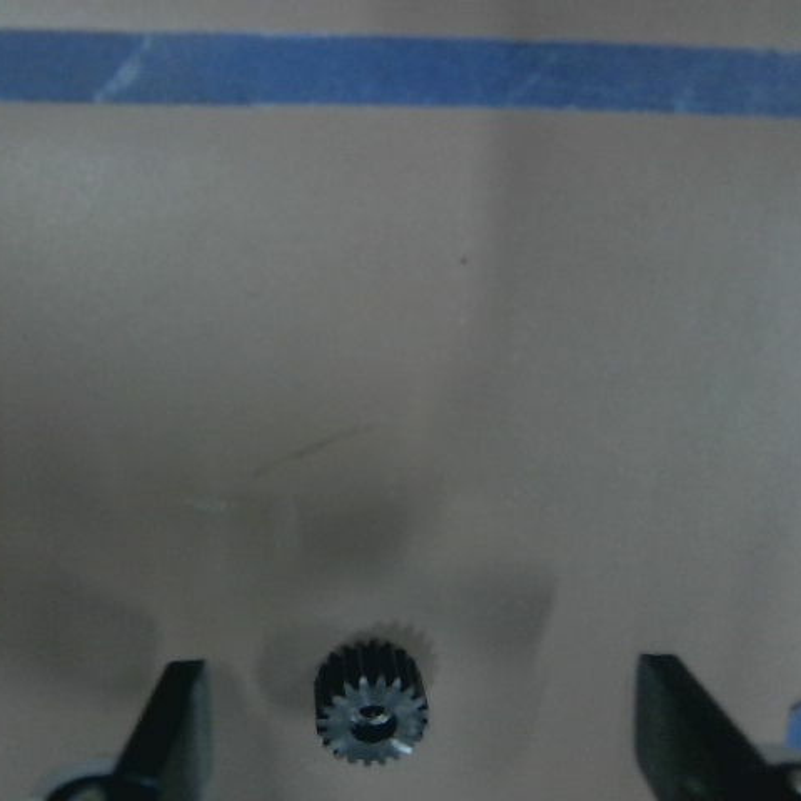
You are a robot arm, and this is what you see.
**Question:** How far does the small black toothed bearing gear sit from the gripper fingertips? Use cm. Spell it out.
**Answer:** Two centimetres

